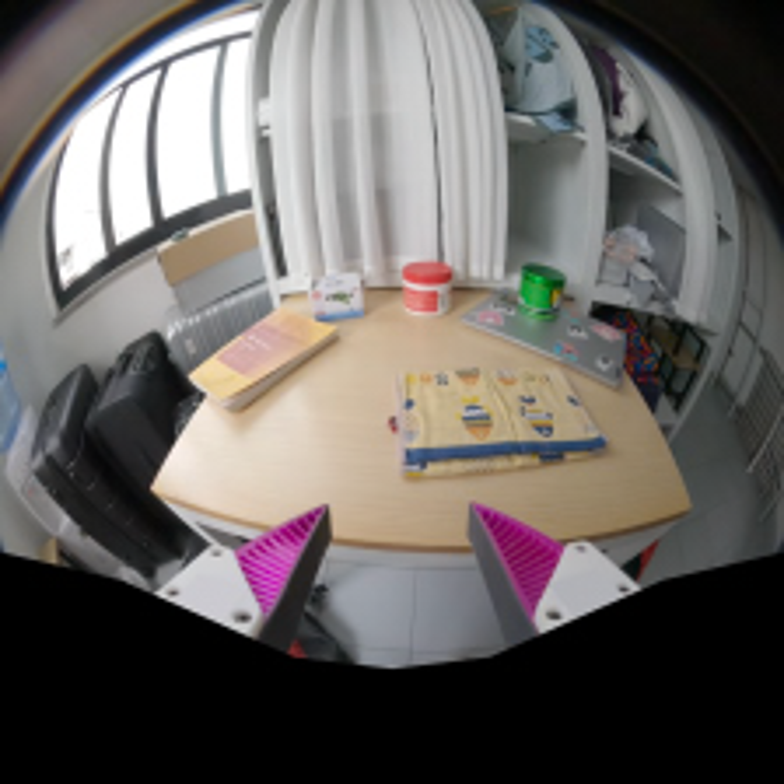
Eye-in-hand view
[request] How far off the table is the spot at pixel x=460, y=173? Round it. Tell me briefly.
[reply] Its height is 0.28m.
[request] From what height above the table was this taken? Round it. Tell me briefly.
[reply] It's 0.27m up.
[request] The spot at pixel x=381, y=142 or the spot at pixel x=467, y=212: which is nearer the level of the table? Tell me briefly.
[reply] It's the spot at pixel x=467, y=212.
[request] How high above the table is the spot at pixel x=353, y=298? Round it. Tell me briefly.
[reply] It's 0.04m up.
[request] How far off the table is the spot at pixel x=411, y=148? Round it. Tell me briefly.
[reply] It's 0.34m up.
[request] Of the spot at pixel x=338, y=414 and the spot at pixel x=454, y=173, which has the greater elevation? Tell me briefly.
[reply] The spot at pixel x=454, y=173 is higher.
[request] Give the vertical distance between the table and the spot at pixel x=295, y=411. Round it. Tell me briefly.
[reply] Its height is 0.00m.
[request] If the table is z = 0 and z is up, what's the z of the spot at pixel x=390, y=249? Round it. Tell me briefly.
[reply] Its height is 0.10m.
